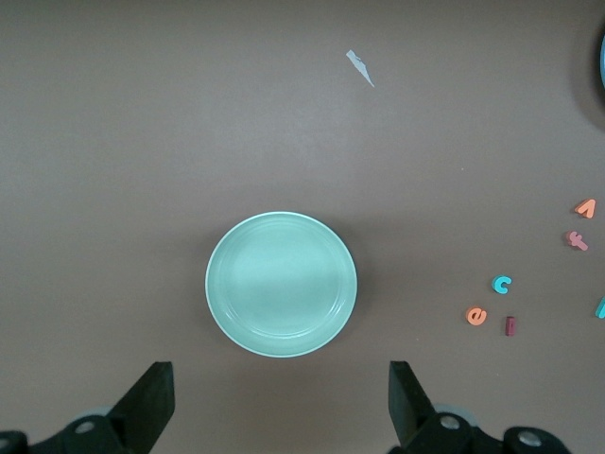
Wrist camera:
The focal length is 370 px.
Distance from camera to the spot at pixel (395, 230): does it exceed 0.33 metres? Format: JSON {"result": true}
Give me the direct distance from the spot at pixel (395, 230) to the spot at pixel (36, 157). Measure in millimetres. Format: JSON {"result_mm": 480}
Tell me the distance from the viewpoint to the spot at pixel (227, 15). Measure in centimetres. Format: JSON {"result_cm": 44.8}
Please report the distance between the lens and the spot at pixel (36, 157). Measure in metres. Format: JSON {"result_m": 0.470}
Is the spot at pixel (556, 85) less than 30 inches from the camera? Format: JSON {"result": true}
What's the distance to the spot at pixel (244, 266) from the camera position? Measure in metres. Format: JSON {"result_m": 0.497}
